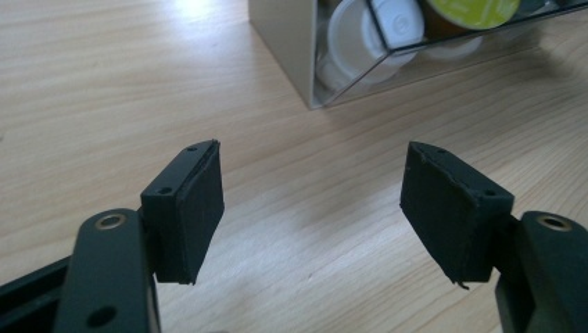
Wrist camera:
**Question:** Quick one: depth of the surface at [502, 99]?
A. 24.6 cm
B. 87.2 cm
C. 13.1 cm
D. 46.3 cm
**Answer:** A

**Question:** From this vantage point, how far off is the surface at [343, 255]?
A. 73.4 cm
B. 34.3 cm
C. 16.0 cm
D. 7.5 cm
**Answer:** C

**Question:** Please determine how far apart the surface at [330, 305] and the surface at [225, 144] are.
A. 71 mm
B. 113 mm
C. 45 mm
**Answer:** B

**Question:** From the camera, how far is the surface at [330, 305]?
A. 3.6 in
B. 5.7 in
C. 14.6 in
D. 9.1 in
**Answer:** B

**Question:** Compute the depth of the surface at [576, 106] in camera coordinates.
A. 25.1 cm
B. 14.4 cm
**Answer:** A

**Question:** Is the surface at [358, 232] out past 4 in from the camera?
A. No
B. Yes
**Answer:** B

